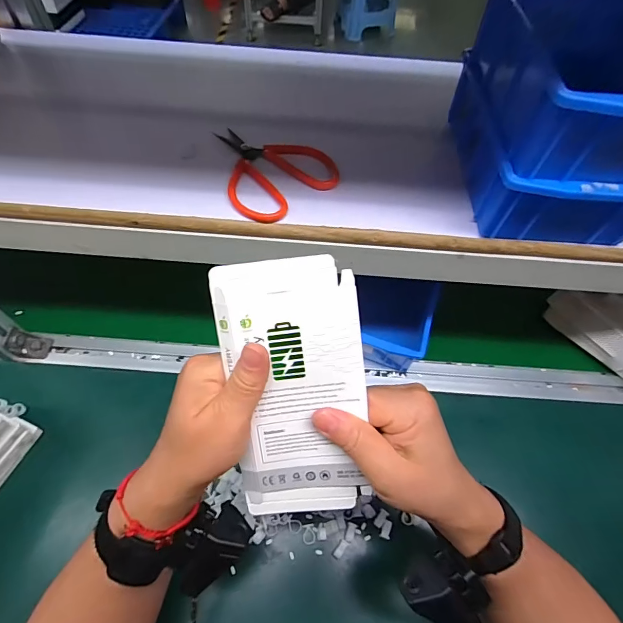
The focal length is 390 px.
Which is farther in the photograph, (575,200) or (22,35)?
(22,35)

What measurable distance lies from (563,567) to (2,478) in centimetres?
53.3

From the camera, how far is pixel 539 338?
0.551m

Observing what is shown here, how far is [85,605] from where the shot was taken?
0.922 feet

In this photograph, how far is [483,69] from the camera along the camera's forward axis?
32.5 cm

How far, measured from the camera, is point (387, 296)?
503 millimetres

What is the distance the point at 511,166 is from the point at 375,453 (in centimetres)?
21.8

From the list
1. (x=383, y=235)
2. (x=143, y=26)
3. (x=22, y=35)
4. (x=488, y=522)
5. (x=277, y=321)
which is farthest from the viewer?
(x=143, y=26)

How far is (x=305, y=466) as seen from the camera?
0.845ft

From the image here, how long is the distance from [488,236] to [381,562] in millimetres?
328

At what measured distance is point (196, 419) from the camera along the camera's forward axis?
0.723ft

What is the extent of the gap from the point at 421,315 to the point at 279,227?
0.250 m

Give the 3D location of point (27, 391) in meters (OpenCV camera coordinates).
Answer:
(-0.428, 0.121, 0.581)

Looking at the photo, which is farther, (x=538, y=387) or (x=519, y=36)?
(x=538, y=387)

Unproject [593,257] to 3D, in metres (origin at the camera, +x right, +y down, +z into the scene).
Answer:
(0.244, -0.046, 0.334)

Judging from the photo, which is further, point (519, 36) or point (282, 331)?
point (519, 36)

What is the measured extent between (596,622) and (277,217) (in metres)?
0.390

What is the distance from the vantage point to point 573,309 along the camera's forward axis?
51.2cm

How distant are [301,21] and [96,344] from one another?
2537 mm

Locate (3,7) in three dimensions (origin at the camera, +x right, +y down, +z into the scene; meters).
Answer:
(-0.365, -0.360, 0.458)

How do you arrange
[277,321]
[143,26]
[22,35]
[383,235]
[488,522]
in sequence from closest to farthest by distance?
[277,321] < [488,522] < [383,235] < [22,35] < [143,26]

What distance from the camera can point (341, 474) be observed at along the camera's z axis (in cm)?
25.5

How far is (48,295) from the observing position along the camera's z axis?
21.02 inches
